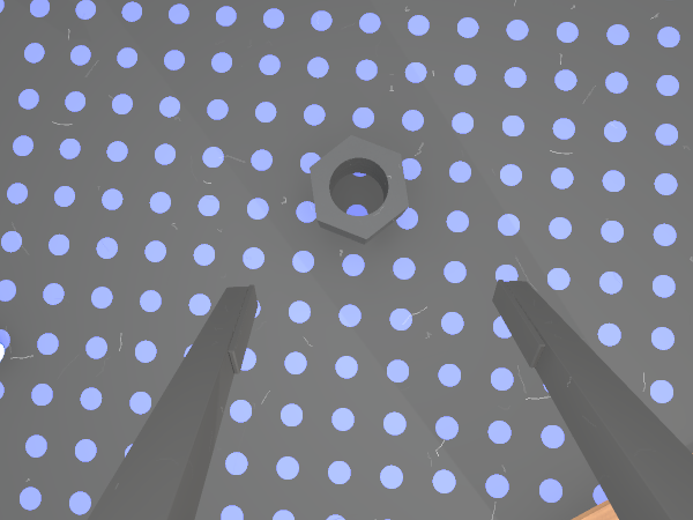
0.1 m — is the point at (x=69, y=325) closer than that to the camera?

no

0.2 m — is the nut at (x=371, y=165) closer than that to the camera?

yes

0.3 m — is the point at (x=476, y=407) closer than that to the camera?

yes

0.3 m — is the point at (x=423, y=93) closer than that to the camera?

yes

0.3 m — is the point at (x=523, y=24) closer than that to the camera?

yes

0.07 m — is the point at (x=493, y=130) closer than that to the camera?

no

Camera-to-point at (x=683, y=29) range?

approx. 0.174 m

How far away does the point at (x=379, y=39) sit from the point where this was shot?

approx. 0.175 m

